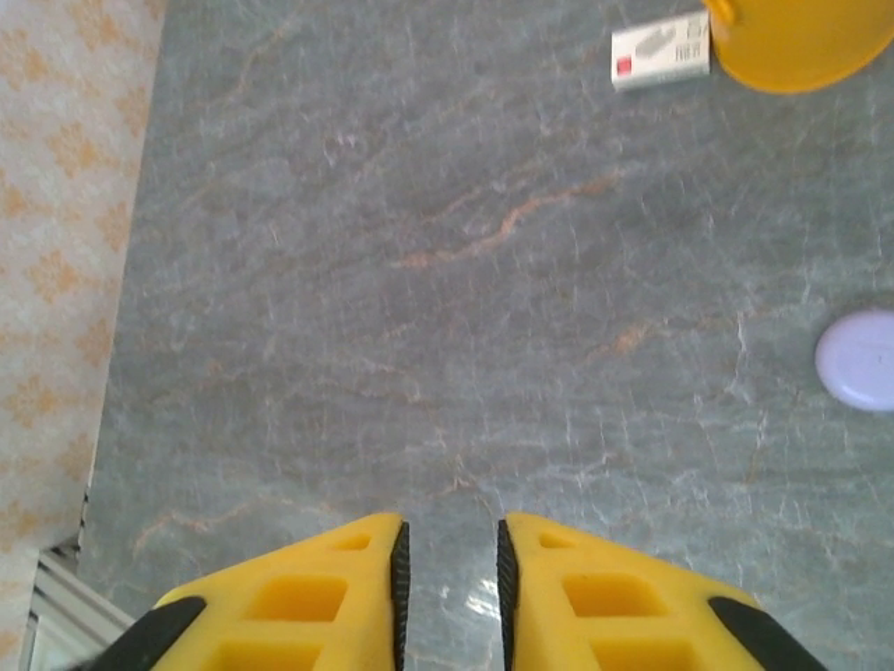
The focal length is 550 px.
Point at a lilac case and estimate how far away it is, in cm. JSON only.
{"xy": [863, 359], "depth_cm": 25.9}
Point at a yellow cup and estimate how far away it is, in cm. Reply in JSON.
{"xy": [795, 35], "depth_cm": 25.1}
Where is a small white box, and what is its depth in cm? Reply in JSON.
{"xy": [660, 49], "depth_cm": 31.9}
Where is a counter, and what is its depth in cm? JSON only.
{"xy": [418, 280], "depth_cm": 40.8}
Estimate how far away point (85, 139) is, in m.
0.611
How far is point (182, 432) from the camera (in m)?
0.528
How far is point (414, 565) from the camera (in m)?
0.393
